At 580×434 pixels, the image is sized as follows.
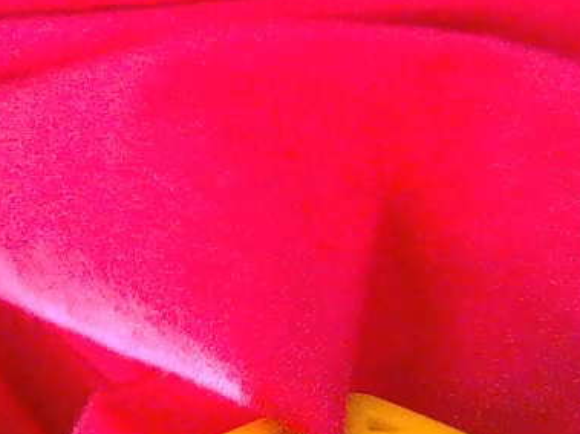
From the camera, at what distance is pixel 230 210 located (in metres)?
0.10

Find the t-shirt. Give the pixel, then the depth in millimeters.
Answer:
(343, 231), 100 millimeters

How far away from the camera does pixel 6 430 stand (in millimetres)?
120

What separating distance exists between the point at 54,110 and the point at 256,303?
0.06 meters

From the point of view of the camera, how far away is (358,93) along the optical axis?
0.342ft

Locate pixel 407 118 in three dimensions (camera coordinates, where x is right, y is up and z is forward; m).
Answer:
(0.021, 0.017, 0.103)

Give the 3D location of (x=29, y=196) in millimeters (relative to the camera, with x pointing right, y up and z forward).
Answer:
(-46, 4, 108)

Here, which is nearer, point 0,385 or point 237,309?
point 237,309

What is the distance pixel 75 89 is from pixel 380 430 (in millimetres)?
81

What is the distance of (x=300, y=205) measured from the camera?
9.9cm

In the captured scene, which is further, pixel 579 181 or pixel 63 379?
pixel 63 379

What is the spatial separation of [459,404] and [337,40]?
0.07m

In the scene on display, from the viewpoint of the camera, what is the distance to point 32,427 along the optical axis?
12.2 centimetres

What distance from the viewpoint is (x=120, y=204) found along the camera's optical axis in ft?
0.33

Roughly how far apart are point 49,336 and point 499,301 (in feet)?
0.28

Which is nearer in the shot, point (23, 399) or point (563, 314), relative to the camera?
point (563, 314)

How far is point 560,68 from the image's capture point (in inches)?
3.91

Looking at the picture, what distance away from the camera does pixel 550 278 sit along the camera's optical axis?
9.8 centimetres
